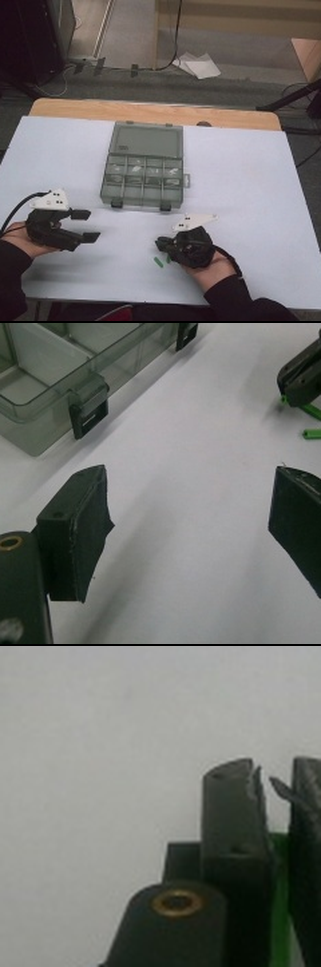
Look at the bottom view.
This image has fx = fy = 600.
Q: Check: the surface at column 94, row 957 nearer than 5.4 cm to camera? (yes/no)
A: No.
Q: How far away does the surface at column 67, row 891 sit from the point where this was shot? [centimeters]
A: The camera is 13 cm from the surface at column 67, row 891.
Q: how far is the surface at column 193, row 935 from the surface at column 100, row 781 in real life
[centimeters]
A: Around 8 cm, point to point.
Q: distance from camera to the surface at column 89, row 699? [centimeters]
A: 15 cm from the camera.
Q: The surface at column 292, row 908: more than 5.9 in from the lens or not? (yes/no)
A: No.
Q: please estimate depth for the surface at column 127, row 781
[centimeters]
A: Roughly 14 cm.
